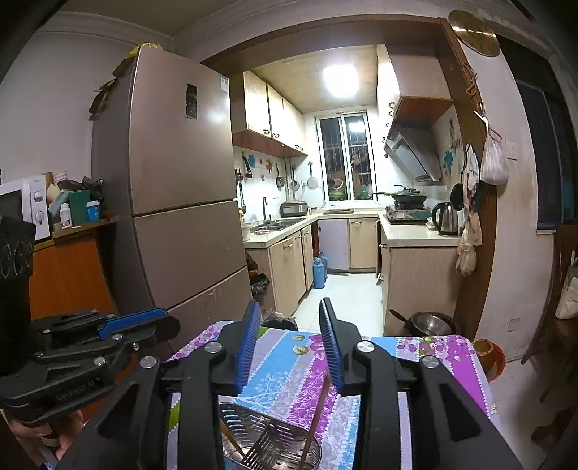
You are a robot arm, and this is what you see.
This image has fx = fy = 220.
closer to camera: the spot at pixel (x=324, y=139) or the fridge at (x=172, y=188)? Answer: The fridge at (x=172, y=188)
Is distance camera to the spot at pixel (x=328, y=179) smaller than 6.7 m? Reply YES or NO. Answer: YES
Find the depth of the spot at pixel (x=219, y=383). (Unit: metres) Answer: 0.06 m
Between the fridge at (x=172, y=188) and the spot at pixel (x=324, y=139), what's the distance? (Unit: metres) Answer: 2.86 m
Estimate how far the spot at pixel (x=298, y=306) lies from the spot at pixel (x=374, y=186) in the physical scene. (Unit: metres) Answer: 2.07 m
